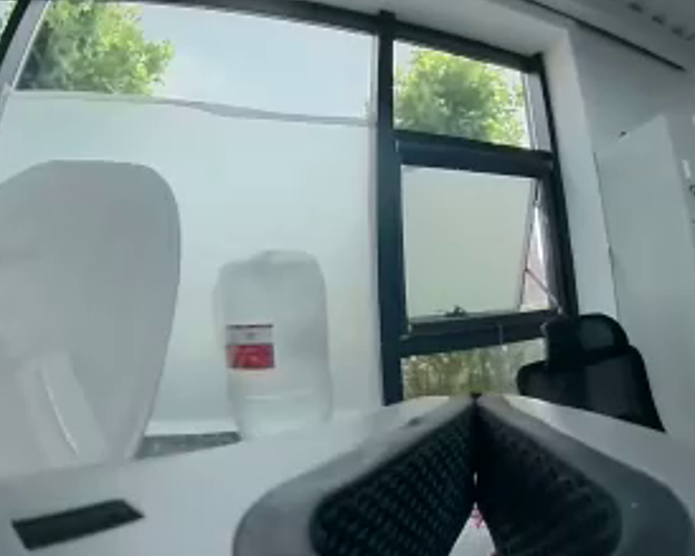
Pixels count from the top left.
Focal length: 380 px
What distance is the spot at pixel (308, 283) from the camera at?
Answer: 3.2 feet
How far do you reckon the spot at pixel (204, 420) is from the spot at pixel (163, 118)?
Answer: 3.7 feet
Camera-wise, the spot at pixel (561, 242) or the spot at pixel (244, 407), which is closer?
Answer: The spot at pixel (244, 407)
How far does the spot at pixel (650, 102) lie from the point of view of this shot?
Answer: 5.1 feet
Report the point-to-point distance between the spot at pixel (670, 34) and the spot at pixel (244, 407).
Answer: 10.0 feet
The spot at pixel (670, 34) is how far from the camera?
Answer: 5.1 feet
